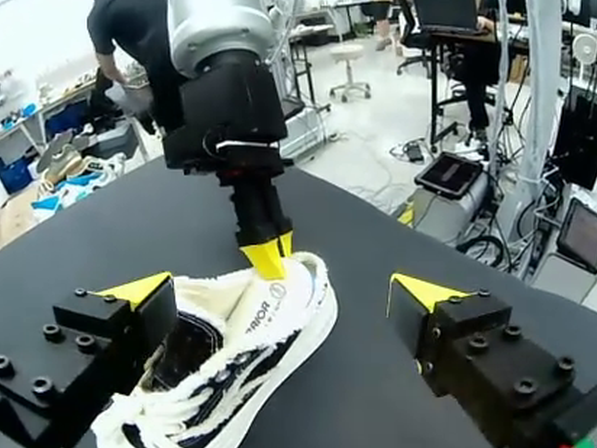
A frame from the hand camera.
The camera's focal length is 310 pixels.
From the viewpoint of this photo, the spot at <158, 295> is 9.9 cm away.
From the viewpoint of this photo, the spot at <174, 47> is 20.6 cm away.
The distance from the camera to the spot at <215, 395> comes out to 15.6 cm.
